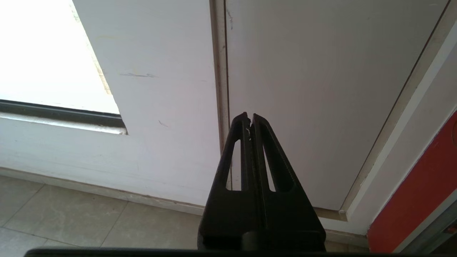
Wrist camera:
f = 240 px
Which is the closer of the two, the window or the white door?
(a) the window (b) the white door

b

